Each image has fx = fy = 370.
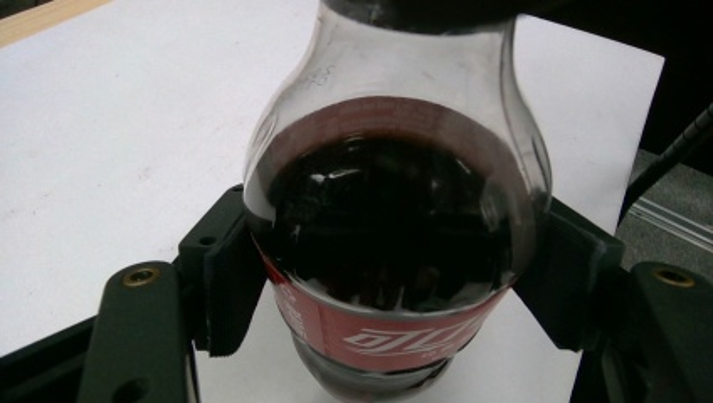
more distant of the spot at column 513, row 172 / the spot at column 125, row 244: The spot at column 125, row 244
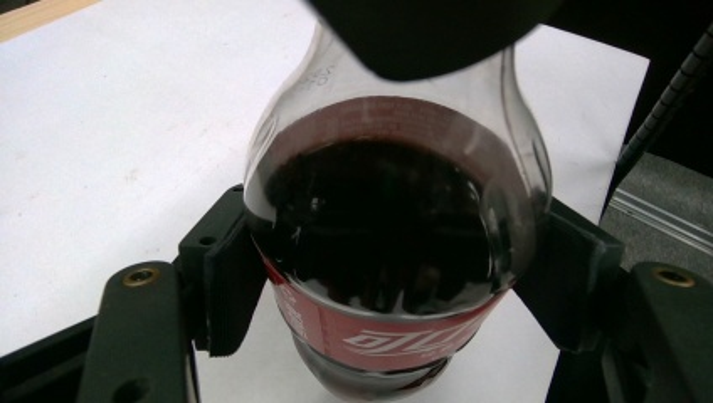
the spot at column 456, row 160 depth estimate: 6.6 centimeters
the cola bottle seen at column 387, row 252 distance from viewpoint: 6.8 centimeters
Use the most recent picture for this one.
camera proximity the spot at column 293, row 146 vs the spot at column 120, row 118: The spot at column 293, row 146
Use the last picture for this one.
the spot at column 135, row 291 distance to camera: 6.8 centimeters
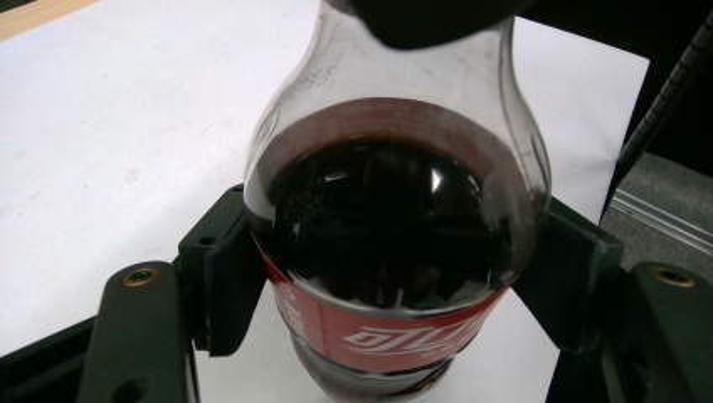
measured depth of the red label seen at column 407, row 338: 7.7 centimeters
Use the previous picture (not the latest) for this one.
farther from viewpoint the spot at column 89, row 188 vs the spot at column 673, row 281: The spot at column 89, row 188
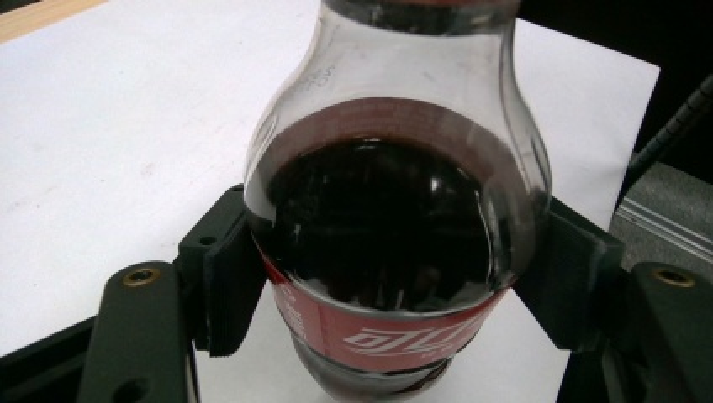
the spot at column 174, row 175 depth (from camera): 24.7 centimeters
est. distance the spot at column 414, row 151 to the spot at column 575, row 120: 29.7 centimeters
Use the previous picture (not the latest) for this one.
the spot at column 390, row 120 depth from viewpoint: 6.5 centimeters
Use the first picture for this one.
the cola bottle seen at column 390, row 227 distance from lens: 6.7 centimeters
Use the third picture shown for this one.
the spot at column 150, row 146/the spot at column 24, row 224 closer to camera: The spot at column 24, row 224
